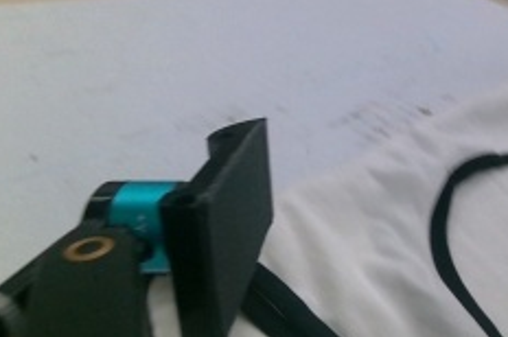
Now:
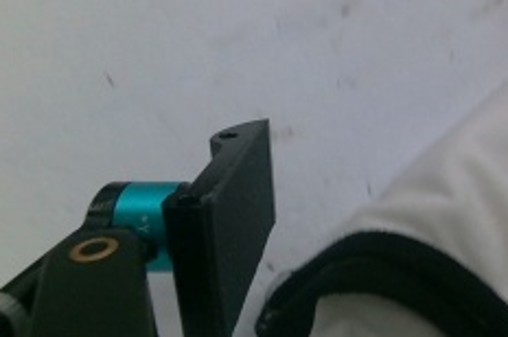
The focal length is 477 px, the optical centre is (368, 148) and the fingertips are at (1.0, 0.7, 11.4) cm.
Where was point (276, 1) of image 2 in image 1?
[178, 111]
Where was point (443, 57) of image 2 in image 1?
[301, 150]
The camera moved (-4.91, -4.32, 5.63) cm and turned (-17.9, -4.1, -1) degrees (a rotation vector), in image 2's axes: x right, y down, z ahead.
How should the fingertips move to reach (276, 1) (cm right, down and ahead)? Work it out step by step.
Match in image 1: (178, 111)
Lens distortion: small
With the camera's turn undone = (178, 111) rotated by (17.9, 4.1, 1) degrees = (206, -48)
Shift in x = 206 − 276 = -70 px
Pixels from centre = 206 − 368 = -162 px
Depth = (focal length × move right − pixels from centre × move ahead) ÷ shift = (477 × (-4.91) − (-162) × 5.63) ÷ (-70) = (-2342.07 − (-912.06)) ÷ (-70) = -1430.01 ÷ (-70) = 20.4 cm
Right of the camera = (x − centre x) × depth ÷ focal length = (276 − 368) × 20.4 ÷ 477 = -3.9 cm
Down from the camera = (y − centre y) × depth ÷ focal length = (1 − 148) × 20.4 ÷ 477 = -6.3 cm
From the fingertips = (right, down, depth) − fingertips = (-3.9, -6.3, 20.4) − (1.0, 0.7, 11.4) = (-4.9, -7.0, 9.0) cm
If I closed now, would that point be between the fingertips? no
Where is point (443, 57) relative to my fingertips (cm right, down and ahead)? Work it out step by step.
Match in image 1: (301, 150)
Lens distortion: small
With the camera's turn undone = (301, 150) rotated by (17.9, 4.1, 1) degrees = (335, -4)
Shift in x = 335 − 443 = -108 px
Pixels from centre = 335 − 368 = -33 px
Depth = (focal length × move right − pixels from centre × move ahead) ÷ shift = (477 × (-4.91) − (-33) × 5.63) ÷ (-108) = (-2342.07 − (-185.79)) ÷ (-108) = -2156.28 ÷ (-108) = 20.0 cm
Right of the camera = (x − centre x) × depth ÷ focal length = (443 − 368) × 20.0 ÷ 477 = 3.1 cm
Down from the camera = (y − centre y) × depth ÷ focal length = (57 − 148) × 20.0 ÷ 477 = -3.8 cm
From the fingertips = (right, down, depth) − fingertips = (3.1, -3.8, 20.0) − (1.0, 0.7, 11.4) = (2.1, -4.5, 8.6) cm
If I closed now, would that point be between the fingertips? no
